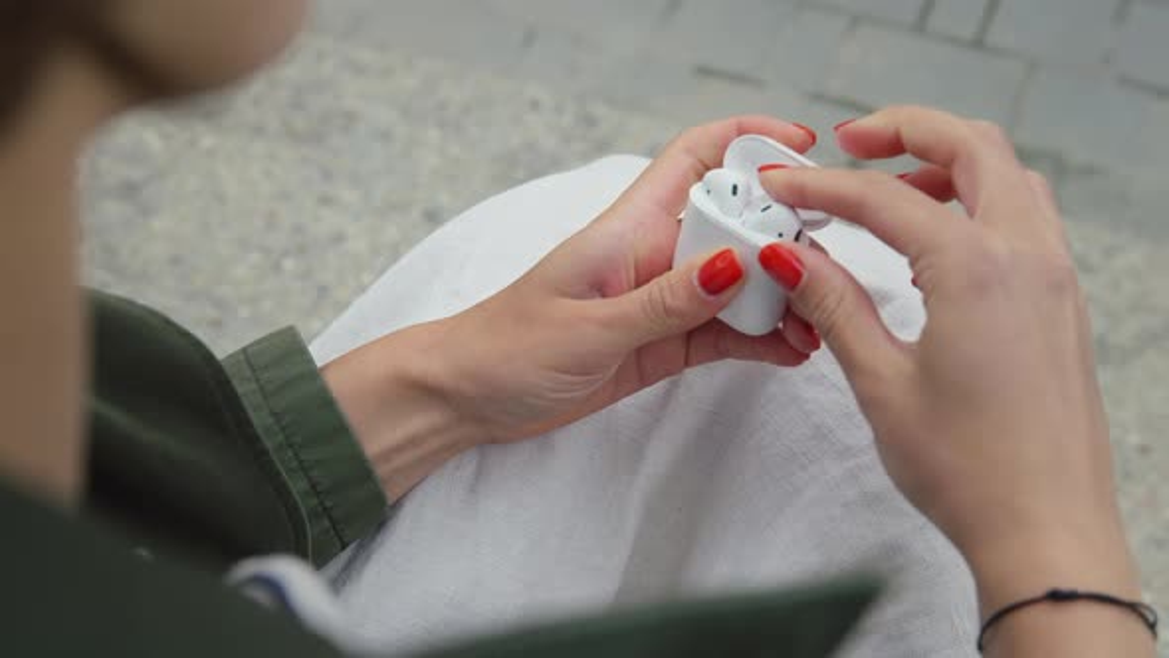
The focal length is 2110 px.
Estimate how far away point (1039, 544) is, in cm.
60.8
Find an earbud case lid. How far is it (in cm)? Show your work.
Location: (771, 155)
Edge pixels: (736, 139), (831, 220)
Span in pixels = √((831 - 736)² + (220 - 139)²) = 125 px
Physical span ≈ 4.2 cm
Distance from the camera = focal length · physical span / span in pixels = 2110 · 4.2 / 125 = 70.9 cm
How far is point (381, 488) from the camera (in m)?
0.70
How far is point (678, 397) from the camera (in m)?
0.72
